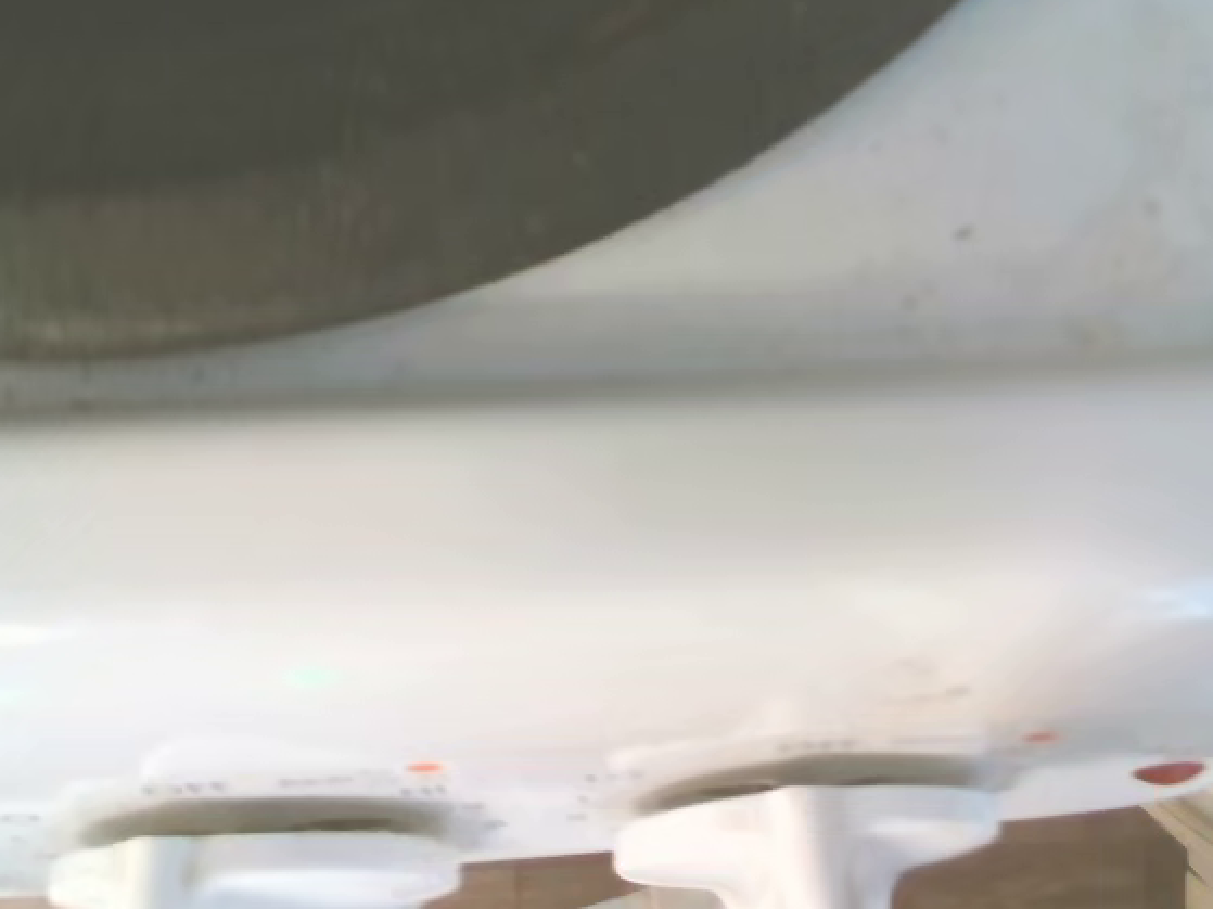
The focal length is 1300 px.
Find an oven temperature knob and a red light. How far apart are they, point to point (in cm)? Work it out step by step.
Oven temperature knob: at (348, 871), depth ≈ 15.1 cm
Red light: at (1172, 773), depth ≈ 17.5 cm
Gap across the image ≈ 10.4 cm
Depth gap = 17.5 − 15.1 = 2.4 cm
Straight-line distance = √(gap across the image² + depth gap²) = √(10.4² + 2.4²) = 10.7 cm
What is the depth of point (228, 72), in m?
0.120
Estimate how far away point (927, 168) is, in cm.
12.3
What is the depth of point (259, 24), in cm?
12.2
